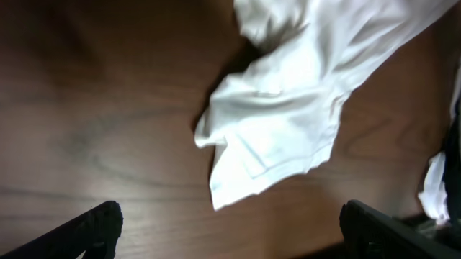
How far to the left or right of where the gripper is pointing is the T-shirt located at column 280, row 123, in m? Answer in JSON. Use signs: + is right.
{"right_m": 0.051}
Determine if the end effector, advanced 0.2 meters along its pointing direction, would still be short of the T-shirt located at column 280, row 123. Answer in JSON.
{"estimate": false}
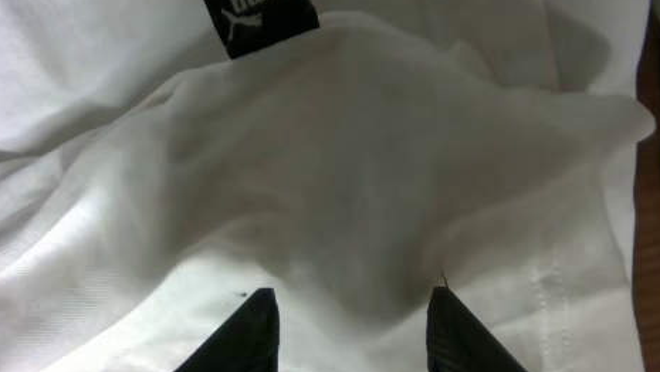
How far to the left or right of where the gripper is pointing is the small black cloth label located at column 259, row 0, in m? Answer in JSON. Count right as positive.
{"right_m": -0.019}
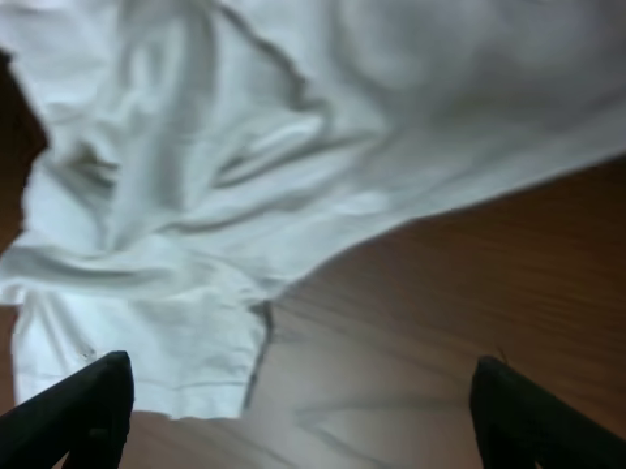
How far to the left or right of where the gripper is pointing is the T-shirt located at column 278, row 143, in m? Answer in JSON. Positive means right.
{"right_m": -0.014}
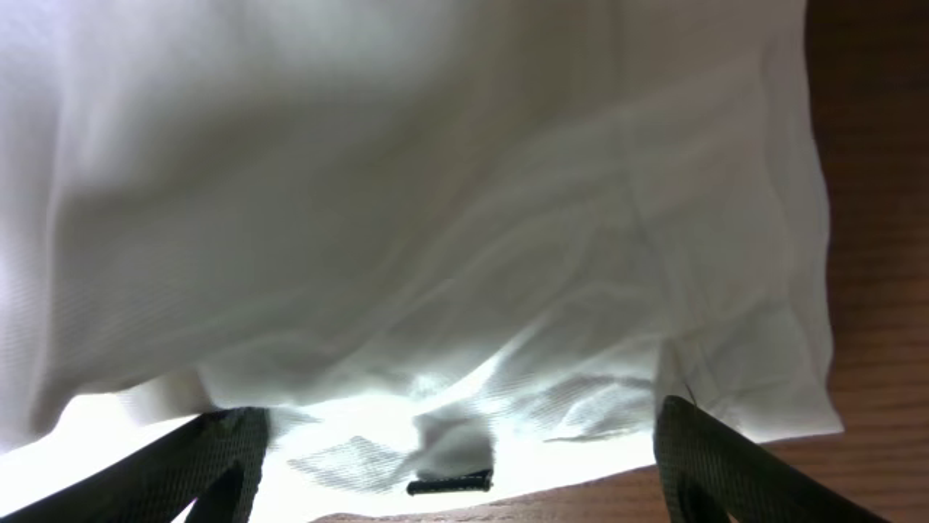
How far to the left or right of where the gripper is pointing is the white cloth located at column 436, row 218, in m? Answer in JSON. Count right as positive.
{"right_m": -0.004}
